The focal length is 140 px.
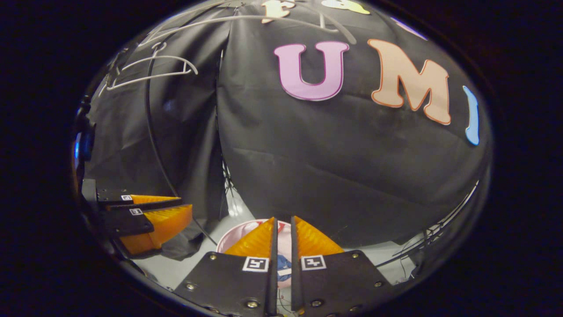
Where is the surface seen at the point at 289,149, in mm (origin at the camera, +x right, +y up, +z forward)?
(26, 57, 563)

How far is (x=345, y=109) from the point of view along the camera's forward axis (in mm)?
402

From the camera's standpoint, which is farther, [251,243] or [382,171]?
[382,171]

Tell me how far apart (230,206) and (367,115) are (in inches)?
42.14

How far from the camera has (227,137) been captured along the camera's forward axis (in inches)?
26.66

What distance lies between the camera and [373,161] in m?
0.425

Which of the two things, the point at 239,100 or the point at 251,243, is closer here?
the point at 251,243

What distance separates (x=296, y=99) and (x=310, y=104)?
0.060m

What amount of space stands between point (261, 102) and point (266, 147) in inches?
8.63

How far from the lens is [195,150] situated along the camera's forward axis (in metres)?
0.600

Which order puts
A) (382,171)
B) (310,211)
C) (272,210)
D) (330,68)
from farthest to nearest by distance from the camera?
(272,210), (310,211), (382,171), (330,68)

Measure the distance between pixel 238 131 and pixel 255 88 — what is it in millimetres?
241

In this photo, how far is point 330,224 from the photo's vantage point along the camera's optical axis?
0.630 meters

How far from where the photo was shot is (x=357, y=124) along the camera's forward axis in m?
0.405

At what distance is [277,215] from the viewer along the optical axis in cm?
76.9

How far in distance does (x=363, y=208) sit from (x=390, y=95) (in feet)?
1.694

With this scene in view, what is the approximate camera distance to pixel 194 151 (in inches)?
23.36

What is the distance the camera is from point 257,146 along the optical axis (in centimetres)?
62.2

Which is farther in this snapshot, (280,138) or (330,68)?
(280,138)

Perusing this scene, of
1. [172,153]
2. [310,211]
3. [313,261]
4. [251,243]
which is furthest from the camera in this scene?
[310,211]

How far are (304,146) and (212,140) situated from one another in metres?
0.456

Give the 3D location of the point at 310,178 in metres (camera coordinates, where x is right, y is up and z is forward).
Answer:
(0.112, -0.075, 0.572)

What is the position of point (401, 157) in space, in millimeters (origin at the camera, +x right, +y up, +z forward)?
(417, 17, 367)
